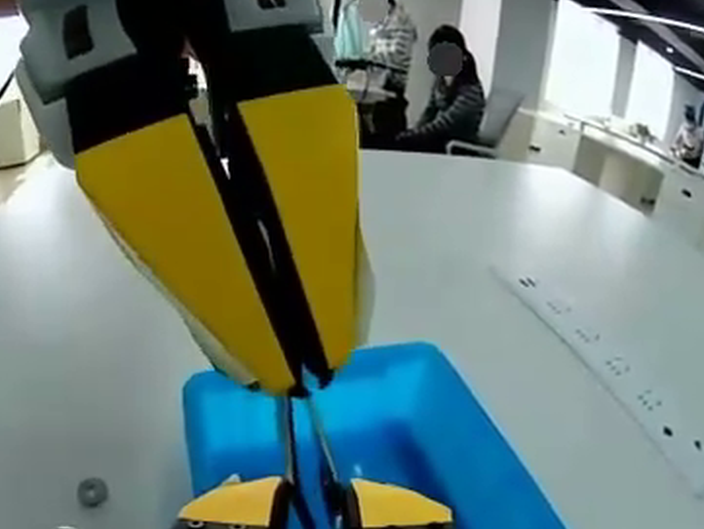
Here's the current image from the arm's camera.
- Guess how far the point at (377, 10) is from the lens. [m] Roughly is fine.
- 1.73 m
- Depth of the point at (550, 490) from the viewer (m)? Roughly is fine.
- 0.18 m
- nearer the camera? the point at (307, 129) or the point at (104, 485)
- The point at (307, 129)
- Work out whether the point at (469, 463) or the point at (586, 291) is the more distant one.
- The point at (586, 291)
- Let me know the depth of the point at (69, 233). [m] Roughly is fine.
- 0.37 m
- Please compute the straight-line distance between the point at (307, 129) and the point at (377, 10). [m] Roughly is fine.
- 2.07 m
- Please compute the straight-line distance between the point at (104, 485) and the point at (586, 291). [m] Roughly is fine.
- 0.44 m
